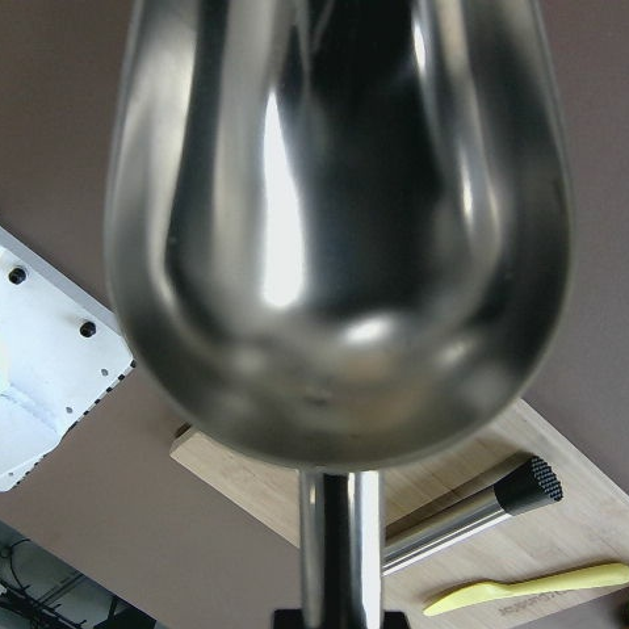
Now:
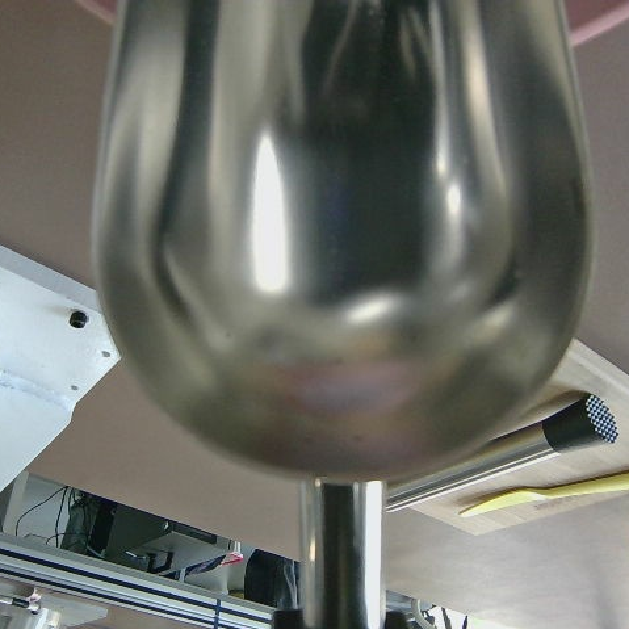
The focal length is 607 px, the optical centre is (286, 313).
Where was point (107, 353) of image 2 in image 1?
[105, 372]
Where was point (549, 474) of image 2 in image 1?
[509, 564]
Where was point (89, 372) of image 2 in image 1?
[86, 393]
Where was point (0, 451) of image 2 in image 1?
out of view
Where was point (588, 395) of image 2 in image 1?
[535, 457]
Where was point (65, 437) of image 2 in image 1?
[47, 478]
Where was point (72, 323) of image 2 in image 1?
[82, 332]
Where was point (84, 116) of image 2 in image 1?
hidden
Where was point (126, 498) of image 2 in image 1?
[92, 568]
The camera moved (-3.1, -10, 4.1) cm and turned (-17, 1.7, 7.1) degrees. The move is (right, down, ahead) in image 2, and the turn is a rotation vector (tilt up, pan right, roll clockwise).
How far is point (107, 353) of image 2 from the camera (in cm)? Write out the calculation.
Same point in image 1: (105, 372)
Lens distortion: small
Corrected for the turn = (105, 372) rotated by (17, -1.7, -7.1) degrees = (81, 214)
Shift in y = 214 - 353 = -139 px
Pixels from centre = 214 - 313 = -99 px
Depth = (focal length × move down - pixels from centre × move ahead) / shift = (607 × (-10) - (-99) × 4.1) / (-139) = (-6070 - (-405.9)) / (-139) = -5664.1 / (-139) = 40.7 cm
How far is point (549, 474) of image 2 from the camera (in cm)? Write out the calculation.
Same point in image 1: (509, 564)
Lens distortion: small
Corrected for the turn = (509, 564) rotated by (17, -1.7, -7.1) degrees = (491, 345)
Shift in y = 345 - 474 = -129 px
Pixels from centre = 345 - 313 = 32 px
Depth = (focal length × move down - pixels from centre × move ahead) / shift = (607 × (-10) - 32 × 4.1) / (-129) = (-6070 - 131.2) / (-129) = -6201.2 / (-129) = 48.1 cm
